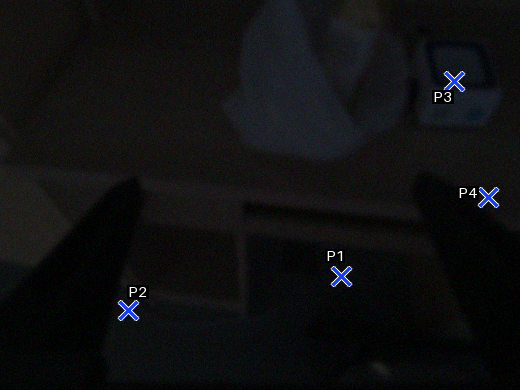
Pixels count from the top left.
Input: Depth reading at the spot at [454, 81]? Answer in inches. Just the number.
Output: 18.7
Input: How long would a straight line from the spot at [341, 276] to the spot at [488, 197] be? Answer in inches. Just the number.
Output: 27.7
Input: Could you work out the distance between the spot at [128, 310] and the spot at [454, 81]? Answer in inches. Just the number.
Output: 38.6
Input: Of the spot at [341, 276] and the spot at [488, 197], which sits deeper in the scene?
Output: spot at [341, 276]
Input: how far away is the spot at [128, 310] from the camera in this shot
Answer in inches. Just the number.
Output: 40.8
